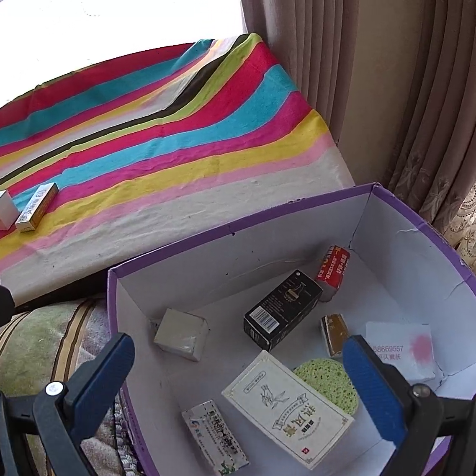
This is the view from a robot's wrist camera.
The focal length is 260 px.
**What's the z-distance of the black carton from the camera? In mm, please. No need to be exact. Digits only.**
244

**Is the breadth of the plain white cube at pixel (183, 333) smaller than 100 mm? (Y/N)**
Y.

**Now find how far the white box at pixel (403, 274) is from the plain white cube at pixel (183, 333). In mm, please. No need to be exact. Digits only.**
261

